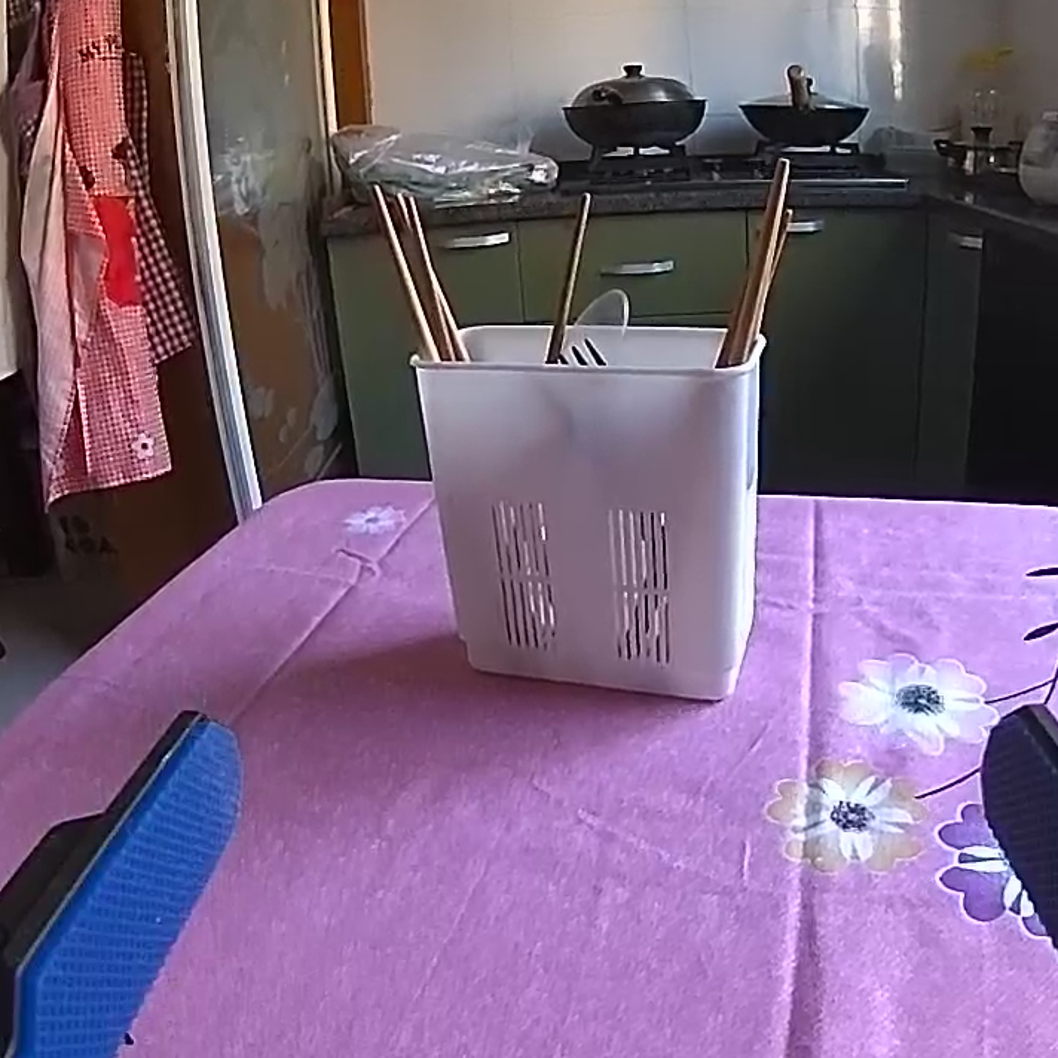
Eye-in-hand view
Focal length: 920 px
1. Before the grasp: does the white slotted utensil holder @ (599, 504) fit within a 30 centimetres grip aperture?
Yes.
2. How far apart, point to point, are the pink flowered tablecloth @ (608, 978) and the white slotted utensil holder @ (599, 504)?
About 18.7 centimetres.
3. How far does the white slotted utensil holder @ (599, 504) lie from the point of view of this shot?
About 37.6 centimetres.
4. Tell me the distance from the viewpoint to the pink flowered tablecloth @ (608, 978).
About 26.7 centimetres.
